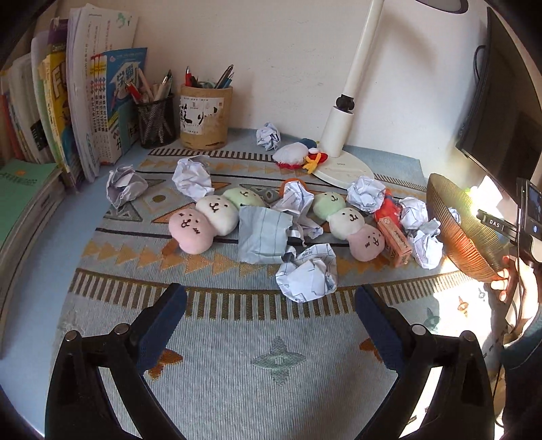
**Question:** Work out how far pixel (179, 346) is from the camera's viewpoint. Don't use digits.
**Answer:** Fourteen centimetres

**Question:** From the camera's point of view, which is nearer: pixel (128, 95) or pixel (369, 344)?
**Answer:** Pixel (369, 344)

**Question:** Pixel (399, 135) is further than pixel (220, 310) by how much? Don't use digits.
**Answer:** Twenty-seven centimetres

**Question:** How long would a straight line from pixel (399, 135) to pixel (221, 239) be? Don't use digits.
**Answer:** Fifty-two centimetres

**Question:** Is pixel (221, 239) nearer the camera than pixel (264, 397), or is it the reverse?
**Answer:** Pixel (264, 397)

